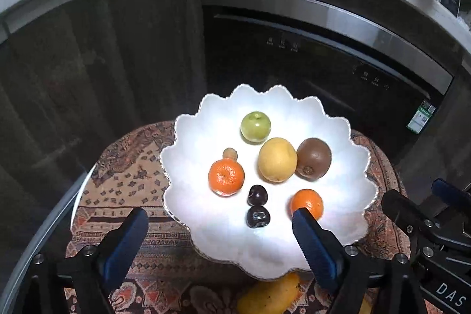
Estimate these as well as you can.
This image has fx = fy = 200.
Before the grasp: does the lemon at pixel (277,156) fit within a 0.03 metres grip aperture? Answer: No.
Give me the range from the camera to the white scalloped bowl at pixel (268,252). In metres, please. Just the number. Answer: 0.207
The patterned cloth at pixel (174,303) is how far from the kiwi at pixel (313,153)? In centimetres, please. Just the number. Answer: 26.1
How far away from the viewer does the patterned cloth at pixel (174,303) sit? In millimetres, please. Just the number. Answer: 183
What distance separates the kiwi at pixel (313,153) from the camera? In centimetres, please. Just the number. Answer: 25.2
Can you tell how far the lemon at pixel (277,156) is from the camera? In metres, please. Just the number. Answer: 0.248
